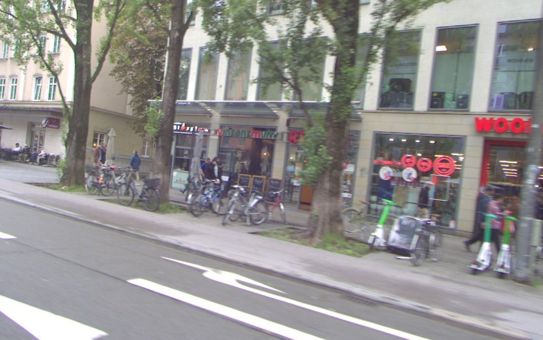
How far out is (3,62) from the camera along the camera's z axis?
103 feet

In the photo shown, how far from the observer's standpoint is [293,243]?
940 cm

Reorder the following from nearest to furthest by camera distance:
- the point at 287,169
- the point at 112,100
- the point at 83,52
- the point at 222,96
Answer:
the point at 83,52 < the point at 287,169 < the point at 222,96 < the point at 112,100

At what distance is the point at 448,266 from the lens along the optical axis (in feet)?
29.4

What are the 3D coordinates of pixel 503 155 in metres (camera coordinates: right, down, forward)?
(9.43, -0.56, 17.57)

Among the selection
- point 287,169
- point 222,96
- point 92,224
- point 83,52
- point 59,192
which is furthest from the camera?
point 222,96

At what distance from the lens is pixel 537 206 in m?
8.30

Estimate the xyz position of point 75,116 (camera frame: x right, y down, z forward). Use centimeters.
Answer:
(-746, -197, 1541)

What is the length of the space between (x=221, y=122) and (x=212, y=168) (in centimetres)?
419

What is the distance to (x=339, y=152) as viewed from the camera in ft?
34.0

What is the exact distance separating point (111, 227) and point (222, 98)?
1264cm

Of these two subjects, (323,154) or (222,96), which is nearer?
(323,154)

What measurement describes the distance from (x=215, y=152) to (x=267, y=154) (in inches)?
154

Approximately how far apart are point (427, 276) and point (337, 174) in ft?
11.2

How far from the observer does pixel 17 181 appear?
15267 millimetres

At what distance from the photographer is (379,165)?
17.2m

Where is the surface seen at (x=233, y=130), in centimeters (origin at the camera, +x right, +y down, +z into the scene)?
(-185, -183, 1989)

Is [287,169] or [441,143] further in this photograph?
[287,169]

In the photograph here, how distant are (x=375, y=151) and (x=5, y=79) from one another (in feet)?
97.1

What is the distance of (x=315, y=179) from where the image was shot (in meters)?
10.5

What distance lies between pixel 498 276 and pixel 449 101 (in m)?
8.66

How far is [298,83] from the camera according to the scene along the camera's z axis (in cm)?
1040

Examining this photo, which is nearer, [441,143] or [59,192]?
[59,192]
